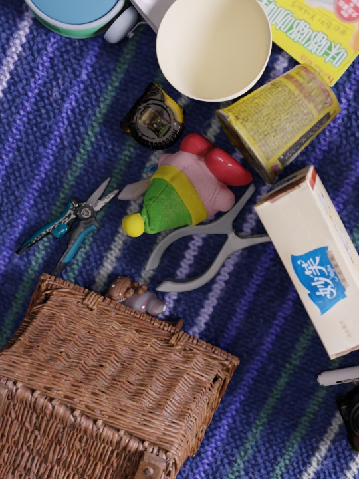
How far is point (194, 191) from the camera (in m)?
0.62
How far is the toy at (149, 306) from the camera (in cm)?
72.1
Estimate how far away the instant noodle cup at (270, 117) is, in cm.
65.5
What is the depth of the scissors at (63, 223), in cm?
72.6
